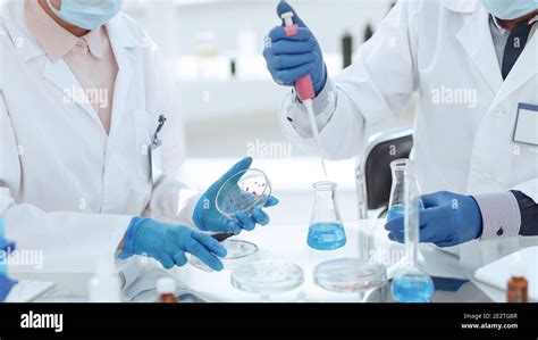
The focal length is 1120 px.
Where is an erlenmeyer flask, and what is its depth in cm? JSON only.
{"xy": [326, 220], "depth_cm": 171.3}
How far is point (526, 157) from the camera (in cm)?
184.6
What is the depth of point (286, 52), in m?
1.743
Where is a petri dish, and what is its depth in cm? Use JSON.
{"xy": [267, 278], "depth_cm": 153.5}
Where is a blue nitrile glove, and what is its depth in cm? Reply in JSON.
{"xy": [170, 243], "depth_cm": 159.8}
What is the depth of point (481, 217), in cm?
169.8
